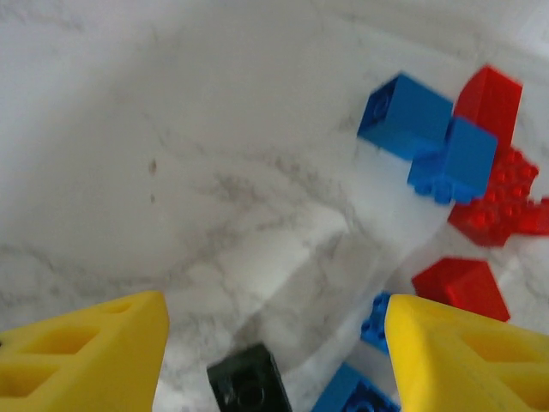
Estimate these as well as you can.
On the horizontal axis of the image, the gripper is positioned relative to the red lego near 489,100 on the left.
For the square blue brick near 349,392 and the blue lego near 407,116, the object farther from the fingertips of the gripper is the blue lego.
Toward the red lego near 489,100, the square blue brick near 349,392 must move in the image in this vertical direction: up.
